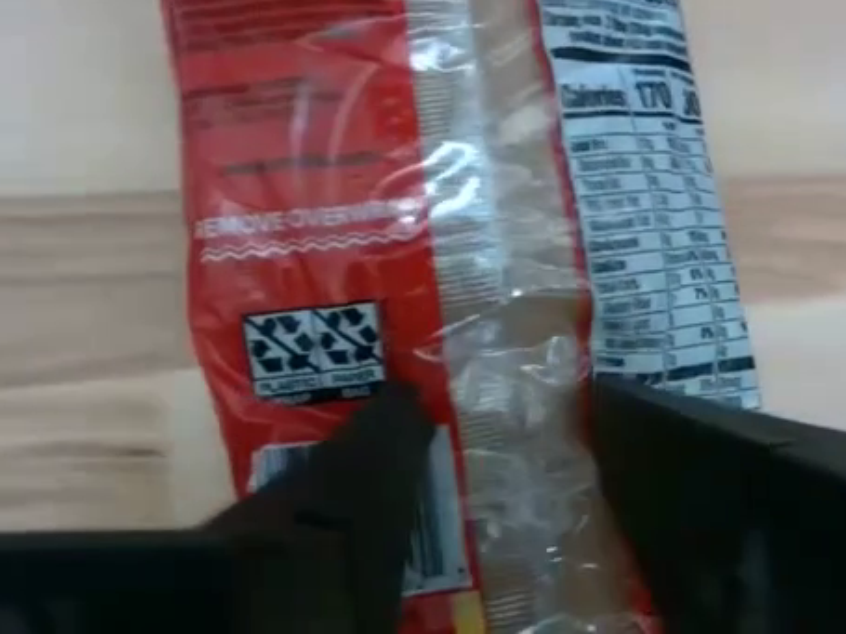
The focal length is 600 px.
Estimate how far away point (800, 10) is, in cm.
11.1
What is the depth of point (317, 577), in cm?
5.3
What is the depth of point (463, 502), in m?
0.09
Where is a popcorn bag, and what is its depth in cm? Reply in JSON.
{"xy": [452, 203], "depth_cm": 8.9}
